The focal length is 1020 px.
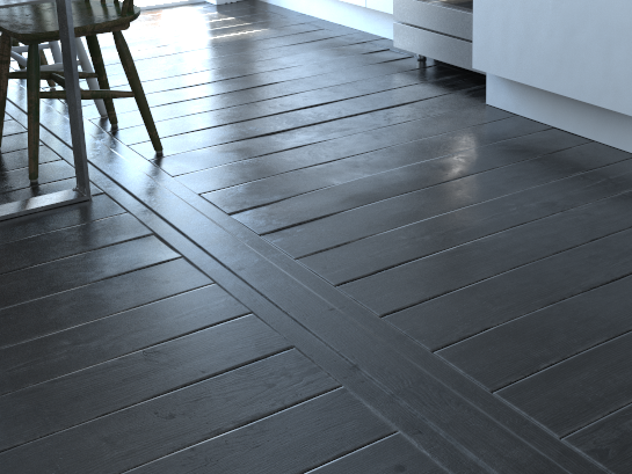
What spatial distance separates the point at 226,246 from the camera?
2.53 metres

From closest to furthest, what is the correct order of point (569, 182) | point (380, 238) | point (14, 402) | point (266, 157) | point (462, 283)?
point (14, 402), point (462, 283), point (380, 238), point (569, 182), point (266, 157)

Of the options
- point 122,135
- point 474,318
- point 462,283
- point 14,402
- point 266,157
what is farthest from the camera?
point 122,135

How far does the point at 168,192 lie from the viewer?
113 inches

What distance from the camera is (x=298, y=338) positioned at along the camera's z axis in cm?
212

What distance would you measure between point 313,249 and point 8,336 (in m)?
0.73

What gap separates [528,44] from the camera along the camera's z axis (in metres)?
3.20

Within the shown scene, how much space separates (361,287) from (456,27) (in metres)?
1.75

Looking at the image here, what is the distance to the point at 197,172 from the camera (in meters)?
3.03

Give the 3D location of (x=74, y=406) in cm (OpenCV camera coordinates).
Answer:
(-44, 30, 193)

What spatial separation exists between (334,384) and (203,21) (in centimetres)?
338

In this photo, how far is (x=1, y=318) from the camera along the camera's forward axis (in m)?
2.25

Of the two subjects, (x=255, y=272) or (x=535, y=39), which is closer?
(x=255, y=272)

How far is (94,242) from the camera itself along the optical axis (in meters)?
2.59

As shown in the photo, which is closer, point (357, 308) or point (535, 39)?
point (357, 308)

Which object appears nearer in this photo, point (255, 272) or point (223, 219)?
point (255, 272)

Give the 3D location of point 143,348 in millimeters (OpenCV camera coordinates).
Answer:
(-346, 219, 2111)

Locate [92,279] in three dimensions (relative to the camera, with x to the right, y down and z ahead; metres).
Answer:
(-0.51, 0.10, 2.40)

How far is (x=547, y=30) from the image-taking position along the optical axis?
3108 mm

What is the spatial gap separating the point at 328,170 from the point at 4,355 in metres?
1.19

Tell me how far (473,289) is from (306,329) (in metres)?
0.40

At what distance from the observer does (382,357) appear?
6.66ft

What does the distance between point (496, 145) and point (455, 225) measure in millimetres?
629
